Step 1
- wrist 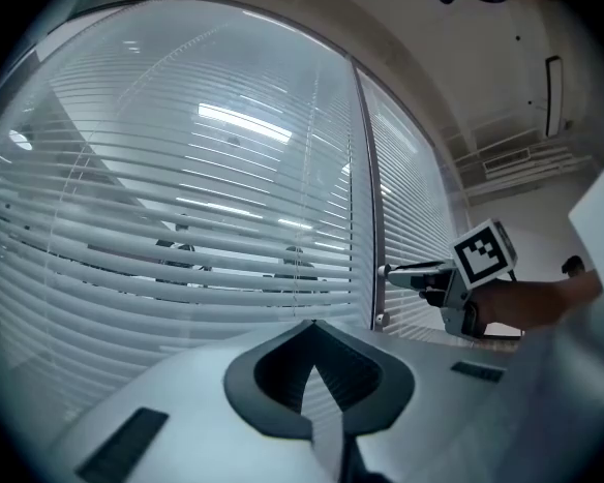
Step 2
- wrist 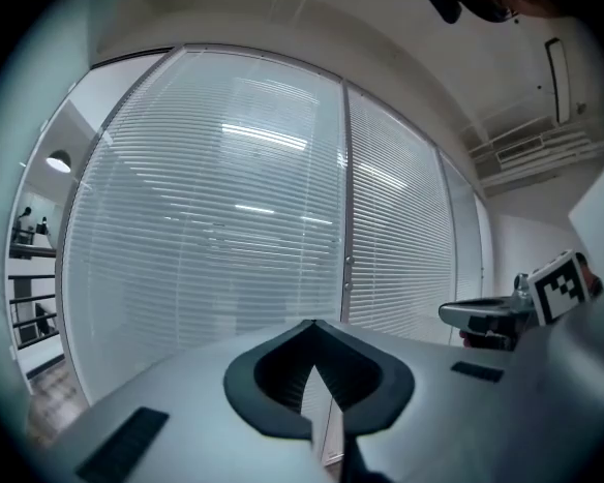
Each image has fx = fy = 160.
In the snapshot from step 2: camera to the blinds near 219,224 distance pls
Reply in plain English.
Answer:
Maybe 43.2 cm.
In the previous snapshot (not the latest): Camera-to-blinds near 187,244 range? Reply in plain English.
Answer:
Its depth is about 16.8 cm.
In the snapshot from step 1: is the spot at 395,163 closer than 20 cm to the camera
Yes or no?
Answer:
No
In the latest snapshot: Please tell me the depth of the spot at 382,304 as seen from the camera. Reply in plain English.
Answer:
56.6 cm.
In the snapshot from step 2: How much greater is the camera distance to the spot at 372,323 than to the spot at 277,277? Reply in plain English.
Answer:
That's about 7.4 cm.
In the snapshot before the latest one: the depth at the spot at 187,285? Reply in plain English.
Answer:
It's roughly 16.1 cm from the lens.
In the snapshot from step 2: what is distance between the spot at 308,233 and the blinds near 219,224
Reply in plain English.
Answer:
approx 27.7 cm
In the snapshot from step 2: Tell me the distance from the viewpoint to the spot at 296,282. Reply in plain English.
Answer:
Roughly 48.1 cm.
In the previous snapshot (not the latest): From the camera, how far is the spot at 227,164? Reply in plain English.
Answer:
Somewhere near 20.1 cm.
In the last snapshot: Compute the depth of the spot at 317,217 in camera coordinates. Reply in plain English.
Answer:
Around 53.1 cm.
